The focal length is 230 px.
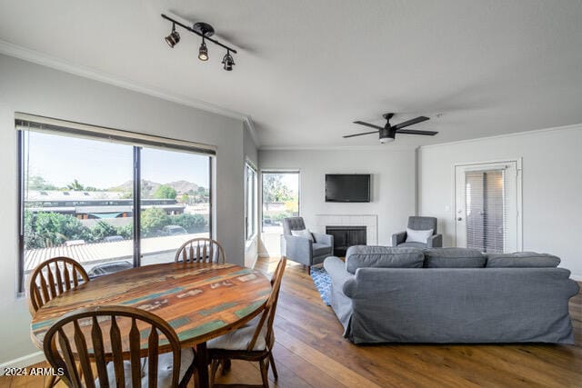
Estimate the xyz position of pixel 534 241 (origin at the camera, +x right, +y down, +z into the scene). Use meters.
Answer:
(4.28, 0.83, 4.10)

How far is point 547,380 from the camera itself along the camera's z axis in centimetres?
171

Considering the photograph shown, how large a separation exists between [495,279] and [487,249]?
10.7ft

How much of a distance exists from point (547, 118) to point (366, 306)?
4.04 meters

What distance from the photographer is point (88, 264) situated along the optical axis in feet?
7.35

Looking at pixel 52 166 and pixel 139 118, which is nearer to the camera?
pixel 52 166

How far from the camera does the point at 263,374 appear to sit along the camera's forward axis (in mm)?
1444

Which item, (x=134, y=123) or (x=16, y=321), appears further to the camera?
(x=134, y=123)

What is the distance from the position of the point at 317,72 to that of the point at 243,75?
72cm

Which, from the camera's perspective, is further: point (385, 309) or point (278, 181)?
point (278, 181)

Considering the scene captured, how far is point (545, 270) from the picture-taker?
2.04m

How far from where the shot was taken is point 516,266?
2.11 meters

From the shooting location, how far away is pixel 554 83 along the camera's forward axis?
7.80 ft

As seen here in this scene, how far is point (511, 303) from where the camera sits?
2045 mm

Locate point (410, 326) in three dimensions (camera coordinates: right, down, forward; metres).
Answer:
(1.06, 1.18, 2.08)

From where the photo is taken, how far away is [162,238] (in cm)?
278

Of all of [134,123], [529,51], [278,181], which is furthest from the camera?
[278,181]

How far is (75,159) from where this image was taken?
2.17 metres

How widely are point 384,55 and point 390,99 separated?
3.20ft

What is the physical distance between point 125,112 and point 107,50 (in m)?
0.63

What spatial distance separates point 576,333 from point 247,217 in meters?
4.14

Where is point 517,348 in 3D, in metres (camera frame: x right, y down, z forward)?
(2.00, 1.36, 2.05)

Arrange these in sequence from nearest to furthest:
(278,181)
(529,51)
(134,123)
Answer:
(529,51) → (134,123) → (278,181)
